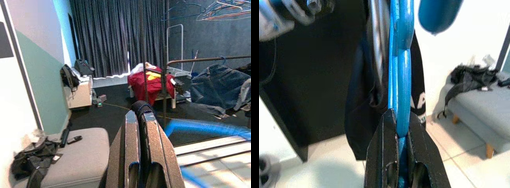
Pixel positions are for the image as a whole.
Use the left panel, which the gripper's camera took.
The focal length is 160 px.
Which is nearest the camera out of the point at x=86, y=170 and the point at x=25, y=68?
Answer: point at x=86, y=170
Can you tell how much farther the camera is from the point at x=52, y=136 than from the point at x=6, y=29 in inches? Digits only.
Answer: 8.2
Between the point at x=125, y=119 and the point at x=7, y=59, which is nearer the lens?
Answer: point at x=125, y=119
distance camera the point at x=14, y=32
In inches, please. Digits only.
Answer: 43.5
